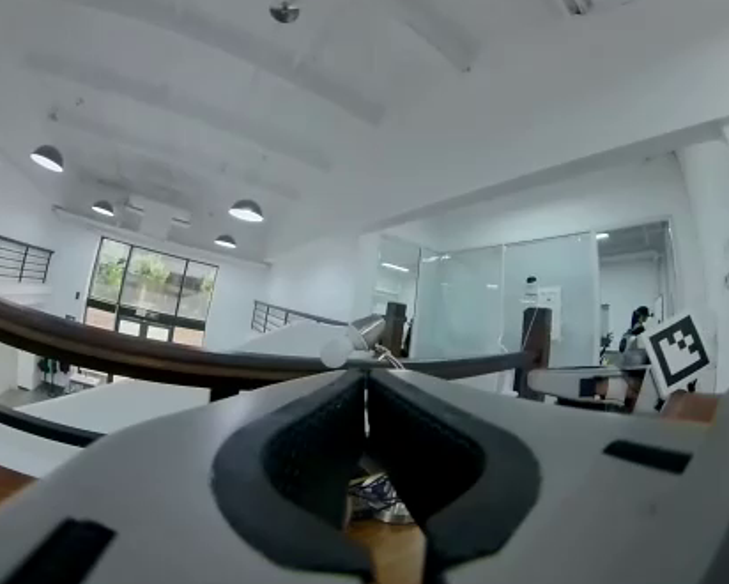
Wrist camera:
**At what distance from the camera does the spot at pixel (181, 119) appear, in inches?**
Roughly 121.1in from the viewpoint.

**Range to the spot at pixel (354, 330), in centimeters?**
The camera is 47.3cm from the spot at pixel (354, 330).

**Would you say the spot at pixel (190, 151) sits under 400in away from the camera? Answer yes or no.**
yes

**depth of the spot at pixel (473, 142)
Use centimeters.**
I'd estimate 188.3cm.

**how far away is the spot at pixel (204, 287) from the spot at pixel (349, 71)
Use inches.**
About 238.5in, straight-line.

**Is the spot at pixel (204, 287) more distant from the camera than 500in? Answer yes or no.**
no

